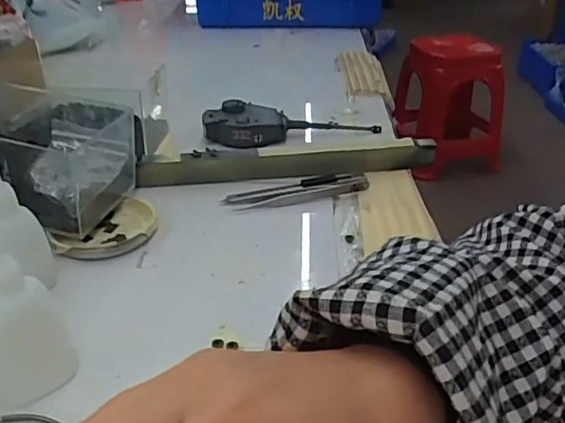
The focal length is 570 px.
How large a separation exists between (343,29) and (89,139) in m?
0.751

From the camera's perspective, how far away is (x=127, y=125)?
472 mm

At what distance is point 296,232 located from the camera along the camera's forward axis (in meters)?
0.458

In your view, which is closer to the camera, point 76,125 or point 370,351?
point 370,351

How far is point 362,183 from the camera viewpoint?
50.9 centimetres

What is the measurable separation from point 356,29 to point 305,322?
99.6cm

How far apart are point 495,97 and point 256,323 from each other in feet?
6.263

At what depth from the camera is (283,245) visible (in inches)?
17.30

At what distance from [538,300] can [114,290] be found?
0.918ft

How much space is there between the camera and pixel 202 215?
1.550 ft

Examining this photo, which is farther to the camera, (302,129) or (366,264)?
(302,129)

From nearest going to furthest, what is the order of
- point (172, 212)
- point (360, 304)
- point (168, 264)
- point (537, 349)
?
point (360, 304) < point (537, 349) < point (168, 264) < point (172, 212)

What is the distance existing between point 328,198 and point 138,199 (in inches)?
6.40

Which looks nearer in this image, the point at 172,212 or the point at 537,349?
the point at 537,349

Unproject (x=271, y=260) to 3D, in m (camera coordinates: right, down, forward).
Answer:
(-0.008, 0.036, 0.418)

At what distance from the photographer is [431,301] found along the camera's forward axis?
20.1 centimetres

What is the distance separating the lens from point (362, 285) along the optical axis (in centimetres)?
20.8

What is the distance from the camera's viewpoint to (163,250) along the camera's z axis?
43.1cm

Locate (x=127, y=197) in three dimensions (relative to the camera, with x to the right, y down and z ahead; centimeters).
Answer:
(-13.1, -1.2, 48.4)

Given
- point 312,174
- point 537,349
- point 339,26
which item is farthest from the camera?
point 339,26

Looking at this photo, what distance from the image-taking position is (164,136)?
620 mm

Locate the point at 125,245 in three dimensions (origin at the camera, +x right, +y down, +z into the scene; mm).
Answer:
(-115, 25, 419)

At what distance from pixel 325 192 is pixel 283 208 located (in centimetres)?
4.2
